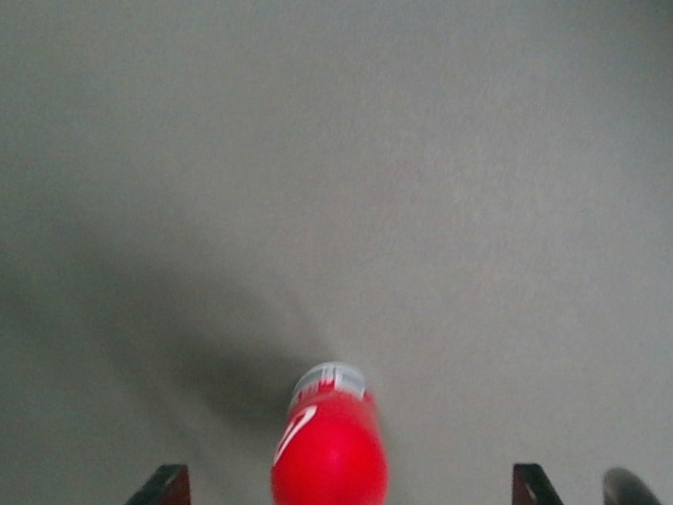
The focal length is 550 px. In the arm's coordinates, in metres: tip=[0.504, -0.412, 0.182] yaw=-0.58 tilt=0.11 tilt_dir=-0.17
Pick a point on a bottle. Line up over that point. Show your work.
Bottle: at (330, 468)
Where the gripper would land: (336, 347)
Gap right in the image ≈ -0.004 m
Gap up in the image ≈ -0.017 m
Image right, in the arm's axes = (cos(yaw), sin(yaw)) = (cos(-0.58), sin(-0.58)) = (0.836, -0.548)
Image up, in the arm's axes = (-sin(yaw), cos(yaw)) = (0.548, 0.836)
Move = gap right × image right + gap up × image up = -0.004 × (0.836, -0.548) + (-0.017) × (0.548, 0.836) = (-0.013, -0.012) m
Goal = tip + move = (0.504, -0.412) + (-0.013, -0.012) = (0.491, -0.424) m
Length of the move = √((-0.013)² + (-0.012)²) = 0.018 m
Already lined up (within 0.02 m)? 0.018 < 0.02, so yes
